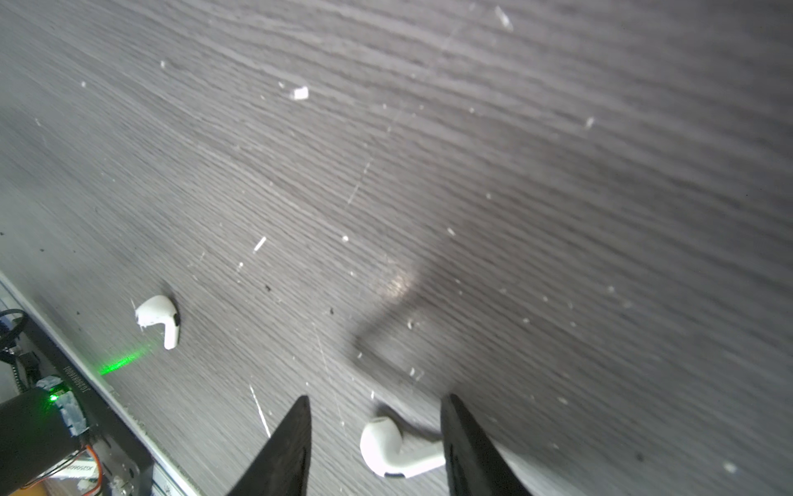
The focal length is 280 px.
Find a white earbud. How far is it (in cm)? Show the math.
Location: (381, 438)
Edge pixels: (361, 436), (432, 469)
Apparent span = √((432 − 361)² + (469 − 436)²) = 78 px
True span ≈ 2.8 cm
Distance = focal length × true span ÷ apparent span = 280 × 2.8 ÷ 78 = 10.1 cm
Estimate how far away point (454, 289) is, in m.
0.086
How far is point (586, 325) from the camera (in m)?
0.073
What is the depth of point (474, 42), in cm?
6.9
